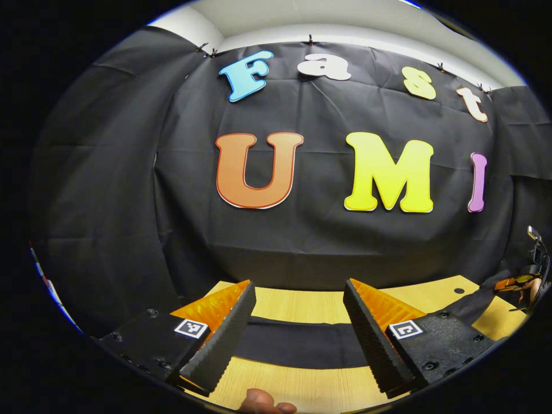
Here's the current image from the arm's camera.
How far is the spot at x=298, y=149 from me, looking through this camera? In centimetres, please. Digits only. 57.6
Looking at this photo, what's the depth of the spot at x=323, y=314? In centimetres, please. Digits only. 50.8
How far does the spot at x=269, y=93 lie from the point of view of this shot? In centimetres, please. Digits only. 58.3
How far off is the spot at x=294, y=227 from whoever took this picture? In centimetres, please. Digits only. 58.8
